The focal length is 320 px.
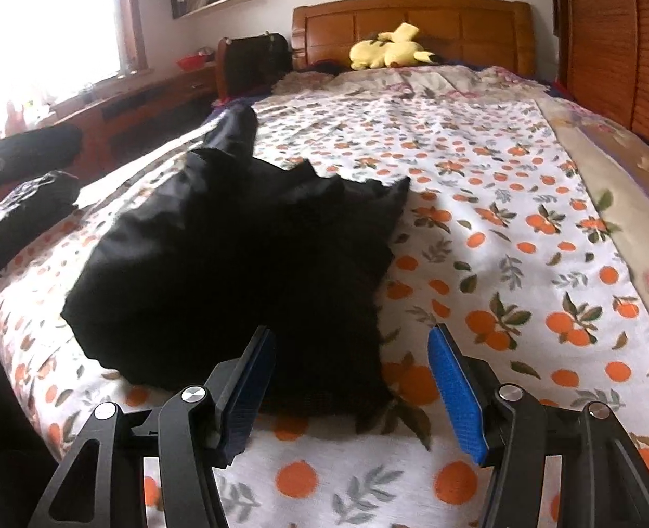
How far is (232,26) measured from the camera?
1815 millimetres

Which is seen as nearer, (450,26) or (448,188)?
(448,188)

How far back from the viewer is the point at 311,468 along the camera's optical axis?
5.35 inches

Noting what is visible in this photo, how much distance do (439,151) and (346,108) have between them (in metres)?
0.512

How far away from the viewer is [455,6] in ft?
4.144

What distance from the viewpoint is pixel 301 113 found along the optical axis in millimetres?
937

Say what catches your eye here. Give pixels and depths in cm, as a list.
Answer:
- bed sheet [509, 261]: 26.3 cm

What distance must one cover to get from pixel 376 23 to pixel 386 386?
1.991 m

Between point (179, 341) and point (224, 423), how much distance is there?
0.113 metres

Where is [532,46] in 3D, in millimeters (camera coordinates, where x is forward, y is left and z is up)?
(1199, -1149, 1232)

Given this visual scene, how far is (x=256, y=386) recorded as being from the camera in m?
0.096

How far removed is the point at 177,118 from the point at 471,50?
170.7 centimetres

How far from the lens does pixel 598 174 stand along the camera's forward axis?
0.328 metres

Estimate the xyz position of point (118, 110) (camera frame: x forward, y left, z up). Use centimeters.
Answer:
(119.6, 103.2, 72.5)

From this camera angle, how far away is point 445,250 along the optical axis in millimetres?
300

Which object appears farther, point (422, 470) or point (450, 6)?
point (450, 6)

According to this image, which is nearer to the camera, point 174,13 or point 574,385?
point 574,385

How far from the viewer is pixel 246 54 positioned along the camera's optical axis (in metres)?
1.312
